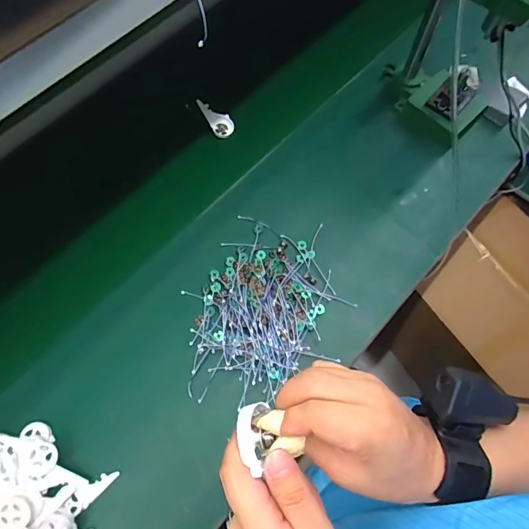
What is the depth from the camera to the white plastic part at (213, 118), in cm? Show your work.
Edges: (199, 99), (223, 139)
True size across the view ≈ 9.8 cm
Apparent size = √((223 - 199)² + (139 - 99)²) = 47 px
Focal length ≈ 390 px
Depth = focal length × true size / apparent size = 390 × 9.8 / 47 = 81.3 cm
